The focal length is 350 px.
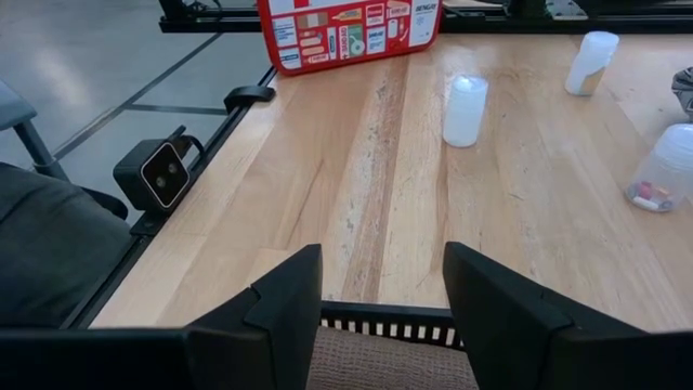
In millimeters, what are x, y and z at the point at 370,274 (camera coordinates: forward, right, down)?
(247, 16, 54)

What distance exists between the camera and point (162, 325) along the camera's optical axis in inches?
8.96

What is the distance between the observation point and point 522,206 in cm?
28.5

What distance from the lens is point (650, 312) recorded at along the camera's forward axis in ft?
0.700

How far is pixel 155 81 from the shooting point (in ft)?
8.439

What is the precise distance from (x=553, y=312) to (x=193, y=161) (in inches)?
13.91

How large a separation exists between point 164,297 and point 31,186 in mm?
504

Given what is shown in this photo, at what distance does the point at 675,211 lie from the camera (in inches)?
10.64

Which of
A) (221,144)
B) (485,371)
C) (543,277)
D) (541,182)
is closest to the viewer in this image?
(485,371)

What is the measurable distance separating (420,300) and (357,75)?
1.133 feet

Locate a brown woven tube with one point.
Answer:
(391,363)

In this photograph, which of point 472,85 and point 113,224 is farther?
point 113,224

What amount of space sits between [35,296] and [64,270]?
1.82 inches

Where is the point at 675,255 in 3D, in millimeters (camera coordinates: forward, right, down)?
(242, 229, 40)

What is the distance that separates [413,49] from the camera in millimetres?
511

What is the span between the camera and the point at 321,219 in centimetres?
28.8

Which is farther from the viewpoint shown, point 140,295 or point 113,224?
point 113,224

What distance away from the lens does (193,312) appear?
234 mm
